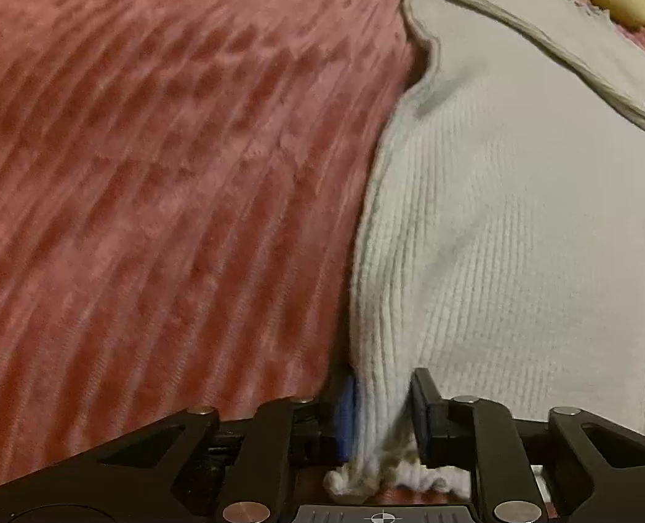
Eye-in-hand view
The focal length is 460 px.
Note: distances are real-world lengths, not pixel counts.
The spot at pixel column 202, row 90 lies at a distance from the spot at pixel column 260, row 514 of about 7.0 inches.
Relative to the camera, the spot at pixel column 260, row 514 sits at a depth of 2.4 inches.
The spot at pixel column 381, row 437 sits 4.9 inches from the camera.
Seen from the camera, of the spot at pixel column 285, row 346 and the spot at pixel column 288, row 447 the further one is the spot at pixel column 285, row 346.
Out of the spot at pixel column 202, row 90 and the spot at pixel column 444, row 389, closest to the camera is the spot at pixel column 444, row 389.
